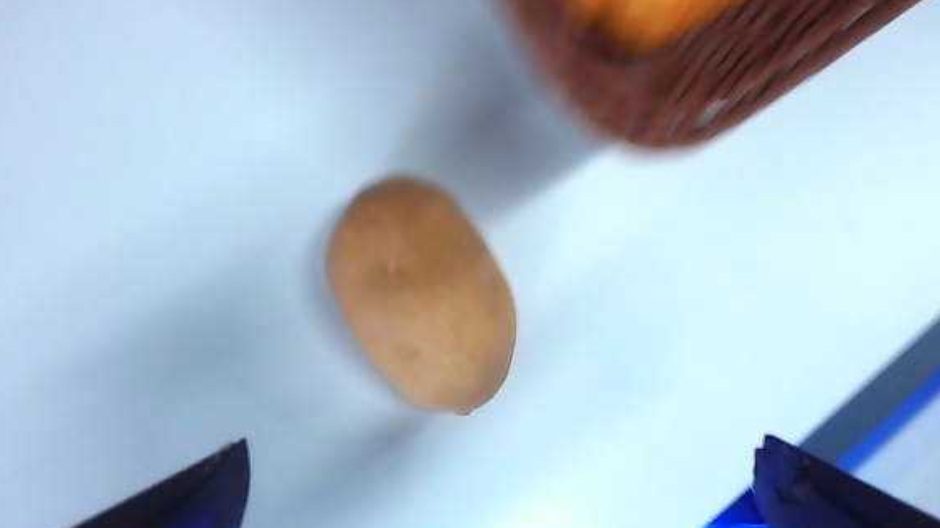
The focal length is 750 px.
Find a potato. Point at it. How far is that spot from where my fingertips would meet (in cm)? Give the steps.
Where the fingertips would meet: at (505, 464), depth ≈ 13.3 cm
Potato: at (421, 294), depth ≈ 25.0 cm
Ahead = object depth - fingertip depth = 25.0 - 13.3 = 11.7 cm
Right of the fingertips ≈ -2.8 cm
Down from the fingertips ≈ -3.3 cm
Total distance = √(ahead² + right² + down²) = √(11.7² + (-2.8)² + (-3.3)²) = 12.5 cm
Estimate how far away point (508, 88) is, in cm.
33.6
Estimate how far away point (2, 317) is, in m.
0.293
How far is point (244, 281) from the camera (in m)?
0.306
